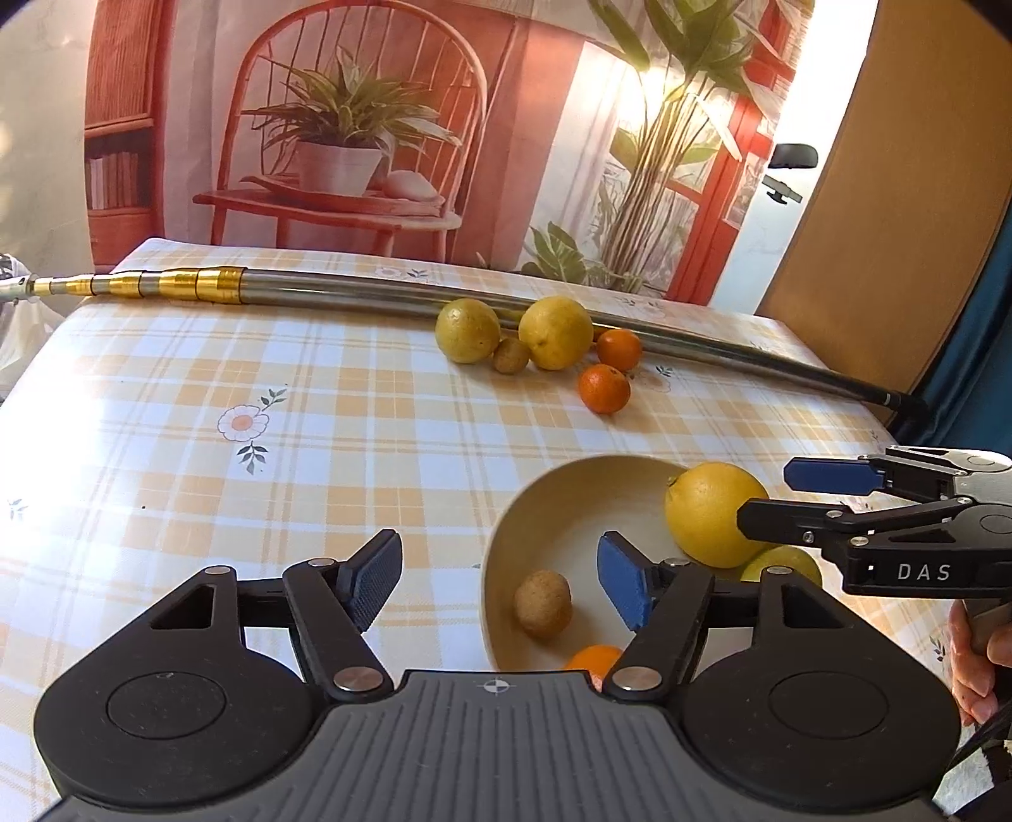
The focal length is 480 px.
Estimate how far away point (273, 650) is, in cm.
16.2
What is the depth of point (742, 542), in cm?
21.1
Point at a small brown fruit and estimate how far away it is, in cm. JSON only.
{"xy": [543, 603], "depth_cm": 18.5}
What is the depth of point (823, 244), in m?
0.58
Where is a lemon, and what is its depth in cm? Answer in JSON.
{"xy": [556, 329], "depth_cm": 33.0}
